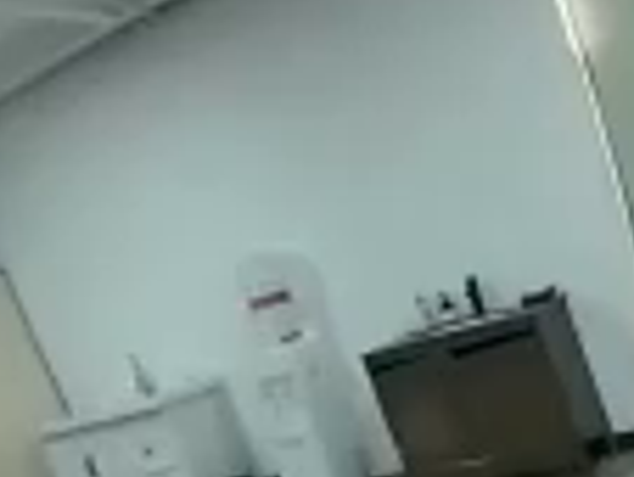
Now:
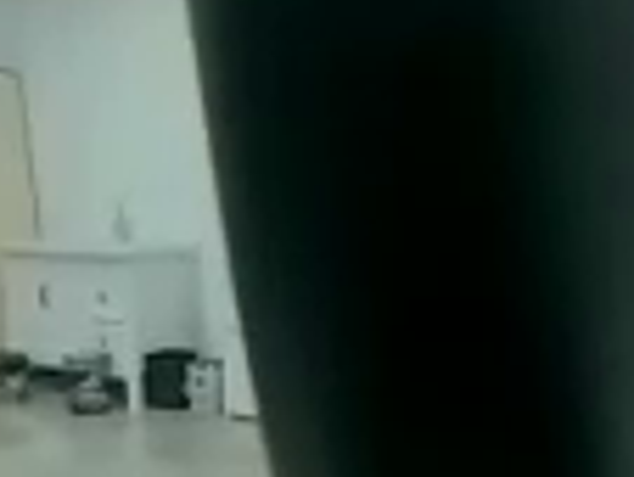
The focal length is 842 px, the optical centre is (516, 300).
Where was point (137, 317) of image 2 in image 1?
[186, 460]
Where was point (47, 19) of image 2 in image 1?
[13, 211]
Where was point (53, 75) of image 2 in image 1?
[35, 260]
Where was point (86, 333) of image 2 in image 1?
out of view
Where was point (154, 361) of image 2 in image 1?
out of view
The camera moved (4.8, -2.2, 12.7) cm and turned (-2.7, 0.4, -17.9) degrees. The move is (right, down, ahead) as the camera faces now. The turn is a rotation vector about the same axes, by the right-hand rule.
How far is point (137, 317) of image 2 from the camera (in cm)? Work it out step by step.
Match in image 1: (186, 460)
Lens distortion: too large to triangulate
Depth by eye ≈ 455.8 cm
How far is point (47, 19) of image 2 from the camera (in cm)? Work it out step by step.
Match in image 1: (13, 211)
Lens distortion: too large to triangulate
Depth by eye ≈ 518.3 cm
